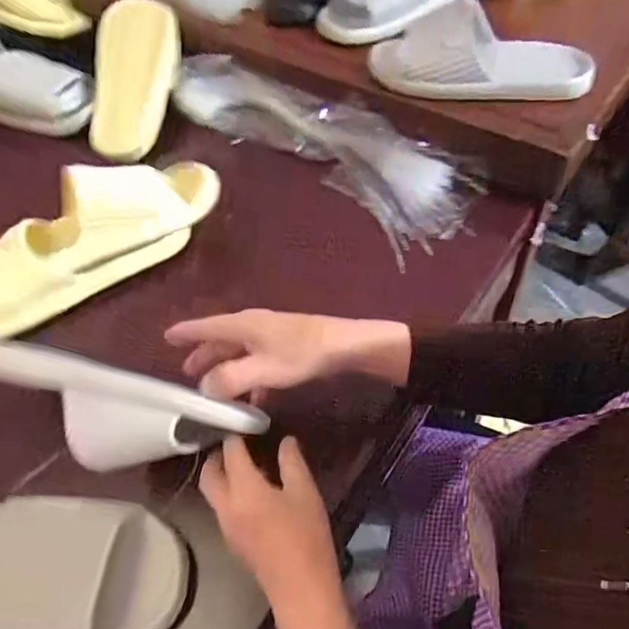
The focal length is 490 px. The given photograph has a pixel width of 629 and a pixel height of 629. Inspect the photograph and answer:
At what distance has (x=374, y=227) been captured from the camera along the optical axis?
621 mm

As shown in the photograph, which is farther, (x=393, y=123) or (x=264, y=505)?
(x=393, y=123)

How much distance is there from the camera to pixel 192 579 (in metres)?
0.391

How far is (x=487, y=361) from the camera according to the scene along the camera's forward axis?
1.899ft

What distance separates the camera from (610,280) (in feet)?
4.813

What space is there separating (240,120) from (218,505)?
0.568 meters

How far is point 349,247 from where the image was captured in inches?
25.11

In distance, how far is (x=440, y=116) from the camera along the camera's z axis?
0.607 meters

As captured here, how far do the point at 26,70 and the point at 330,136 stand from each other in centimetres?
44.8

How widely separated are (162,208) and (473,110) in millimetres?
371

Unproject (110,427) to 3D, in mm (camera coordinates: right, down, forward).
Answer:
(-148, 87, 381)

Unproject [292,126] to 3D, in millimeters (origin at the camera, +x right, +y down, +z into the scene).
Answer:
(-20, -239, 702)

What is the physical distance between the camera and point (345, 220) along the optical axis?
0.629 metres

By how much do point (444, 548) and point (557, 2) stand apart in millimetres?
917

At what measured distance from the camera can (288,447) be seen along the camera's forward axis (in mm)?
368

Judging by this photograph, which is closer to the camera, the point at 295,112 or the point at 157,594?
the point at 157,594

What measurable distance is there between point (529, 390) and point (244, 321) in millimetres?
378

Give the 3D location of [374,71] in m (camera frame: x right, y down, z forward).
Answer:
(0.080, -0.287, 0.639)

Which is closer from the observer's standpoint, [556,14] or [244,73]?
[244,73]

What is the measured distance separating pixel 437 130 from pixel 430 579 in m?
0.534

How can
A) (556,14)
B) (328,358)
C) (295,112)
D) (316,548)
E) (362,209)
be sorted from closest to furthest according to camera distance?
(316,548) → (328,358) → (362,209) → (295,112) → (556,14)

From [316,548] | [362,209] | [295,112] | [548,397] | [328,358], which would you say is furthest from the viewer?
[295,112]

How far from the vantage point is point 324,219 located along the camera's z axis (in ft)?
2.094
